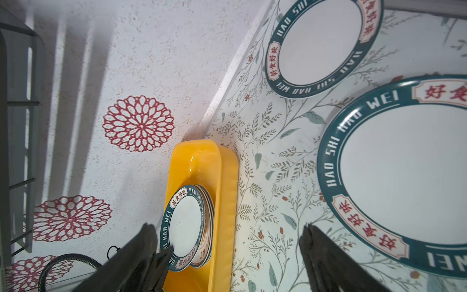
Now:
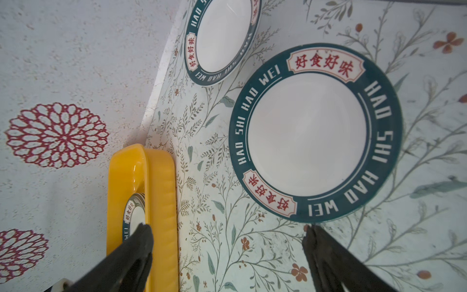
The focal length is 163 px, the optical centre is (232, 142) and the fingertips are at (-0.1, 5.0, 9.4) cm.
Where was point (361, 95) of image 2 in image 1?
out of view
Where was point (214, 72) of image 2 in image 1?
[301, 85]
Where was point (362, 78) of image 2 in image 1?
out of view
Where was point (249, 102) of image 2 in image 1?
[348, 124]
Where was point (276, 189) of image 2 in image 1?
[378, 224]
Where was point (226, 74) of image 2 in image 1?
[319, 90]
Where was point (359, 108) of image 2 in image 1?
out of view
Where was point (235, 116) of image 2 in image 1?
[327, 135]
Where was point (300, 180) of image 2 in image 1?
[416, 224]
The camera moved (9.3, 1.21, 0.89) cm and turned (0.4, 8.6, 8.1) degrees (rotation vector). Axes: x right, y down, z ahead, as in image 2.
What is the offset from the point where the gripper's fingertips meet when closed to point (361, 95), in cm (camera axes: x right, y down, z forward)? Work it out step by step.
Same point in image 1: out of view, so can't triangulate
Estimated depth ≈ 15.2 cm
Right of the camera ≈ 12.1 cm
Down from the camera ≈ -4.0 cm
From the fingertips = (right, down, depth) − fingertips = (12.1, -4.0, 15.2) − (-0.1, 5.0, 9.4) = (12.2, -9.0, 5.8) cm
Between the fingers? no
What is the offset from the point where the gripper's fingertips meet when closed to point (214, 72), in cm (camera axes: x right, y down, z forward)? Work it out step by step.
Same point in image 1: (301, 85)
Lens distortion: small
Corrected for the turn = (301, 85) rotated by (-0.4, -8.6, -8.1) degrees = (266, 82)
Shift in x = 266 − 214 = 52 px
Pixels from centre = 266 − 232 = 34 px
Depth = (focal length × move right − pixels from centre × move ahead) ÷ shift = (163 × 9.3 − 34 × 0.89) ÷ 52 = (1515.9 − 30.26) ÷ 52 = 1485.64 ÷ 52 = 28.6 cm
Right of the camera ≈ -3.1 cm
Down from the camera ≈ -11.5 cm
From the fingertips = (right, down, depth) − fingertips = (-3.1, -11.5, 28.6) − (-0.1, 5.0, 9.4) = (-3.0, -16.5, 19.2) cm
Between the fingers? no
